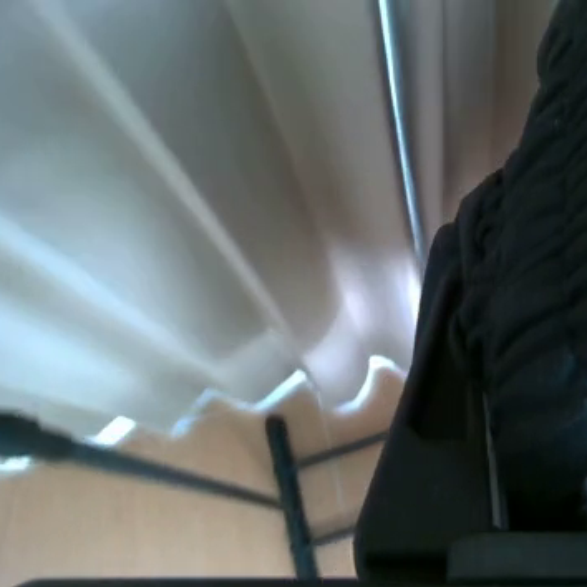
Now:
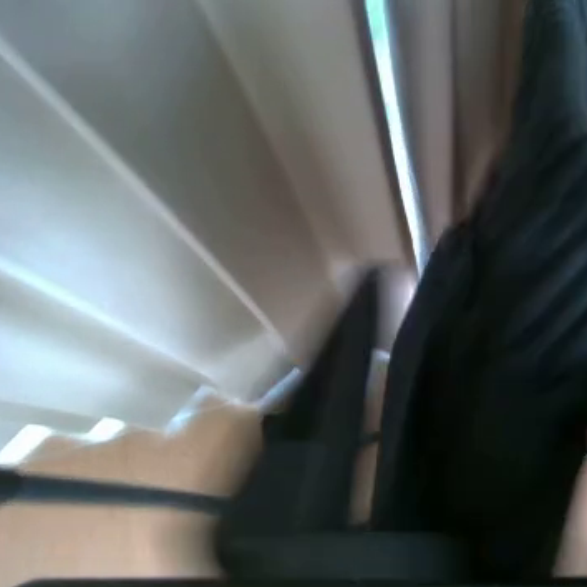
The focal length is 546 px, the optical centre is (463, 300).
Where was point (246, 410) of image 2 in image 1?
[248, 415]
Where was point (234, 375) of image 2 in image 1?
[241, 376]
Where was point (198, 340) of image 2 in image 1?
[207, 338]
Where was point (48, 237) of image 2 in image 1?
[86, 234]
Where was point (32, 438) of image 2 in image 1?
hidden
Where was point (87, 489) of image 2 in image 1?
[120, 458]
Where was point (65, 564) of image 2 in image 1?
[70, 564]
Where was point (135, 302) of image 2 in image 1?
[154, 299]
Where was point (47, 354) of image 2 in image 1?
[67, 350]
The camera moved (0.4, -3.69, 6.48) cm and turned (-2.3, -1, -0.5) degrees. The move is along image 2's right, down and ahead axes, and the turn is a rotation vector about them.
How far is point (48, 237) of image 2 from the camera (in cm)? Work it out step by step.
Same point in image 1: (86, 234)
Lens distortion: small
With the camera's turn undone = (86, 234) rotated by (2.3, 1, 0.5) degrees = (98, 209)
Shift in x = 98 - 48 = 50 px
Pixels from centre = 98 - 463 = -365 px
Depth = (focal length · move right - pixels from centre · move ahead) / shift = (546 · 0.4 - (-365) · 6.48) / 50 = (218.4 - (-2365.2)) / 50 = 2583.6 / 50 = 51.7 cm
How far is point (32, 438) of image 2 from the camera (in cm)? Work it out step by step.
Same point in image 1: hidden, so can't triangulate
Depth by eye ≈ 112.0 cm
